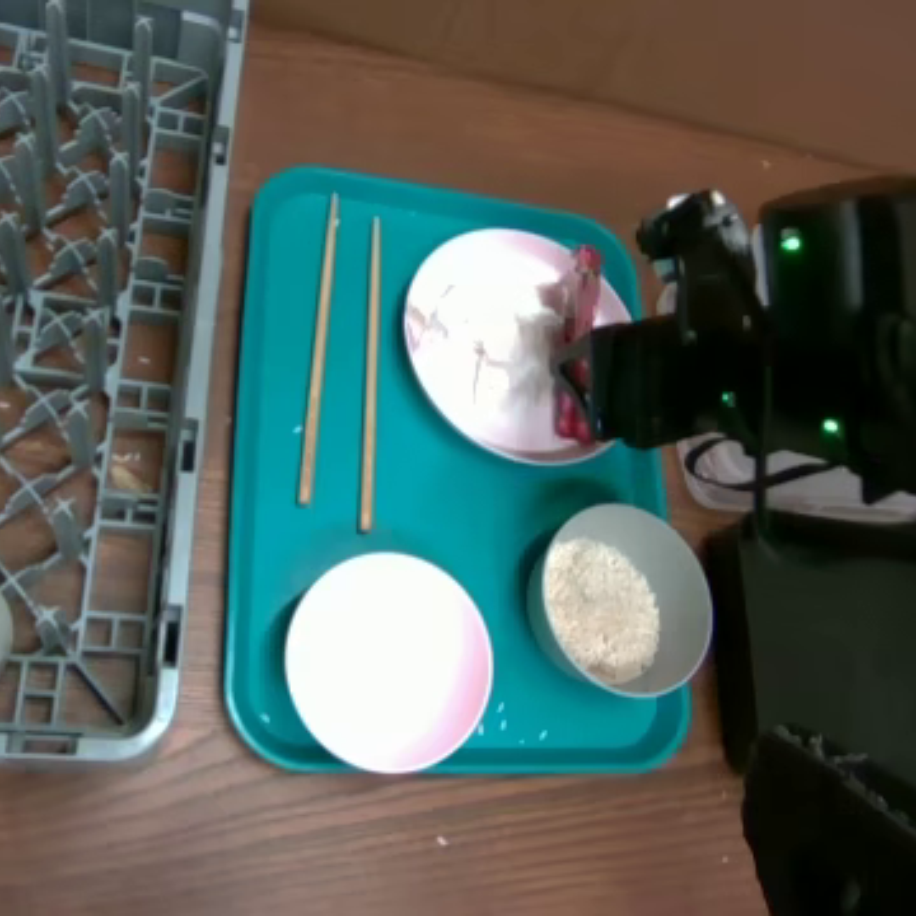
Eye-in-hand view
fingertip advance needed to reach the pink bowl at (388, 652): 31.3cm
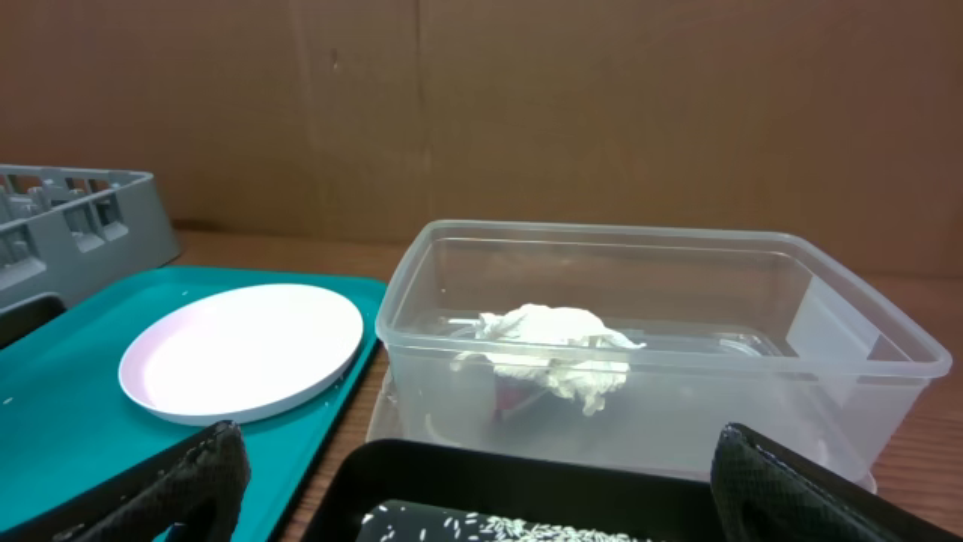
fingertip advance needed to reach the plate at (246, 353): 27.4cm
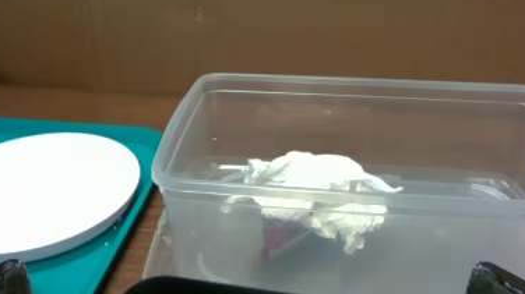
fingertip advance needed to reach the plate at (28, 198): 27.1cm
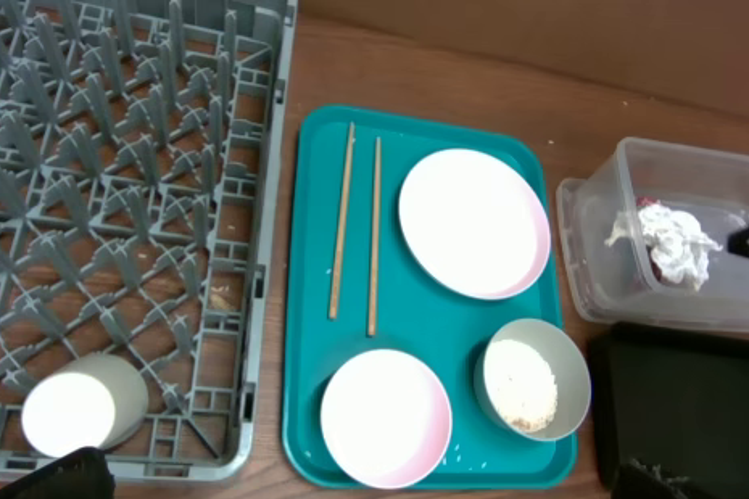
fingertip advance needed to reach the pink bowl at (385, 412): 31.2cm
